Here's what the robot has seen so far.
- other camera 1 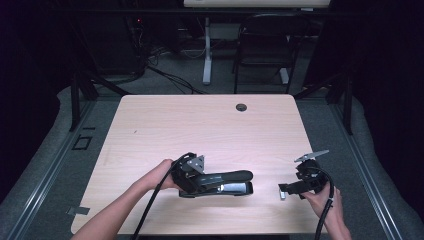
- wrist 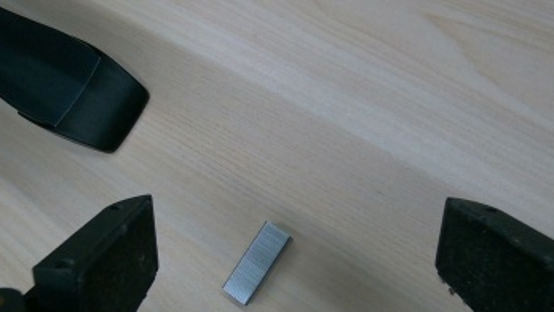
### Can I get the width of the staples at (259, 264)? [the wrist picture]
Something like 1.3 centimetres.

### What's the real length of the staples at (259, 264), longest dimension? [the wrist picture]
Maybe 3.3 centimetres.

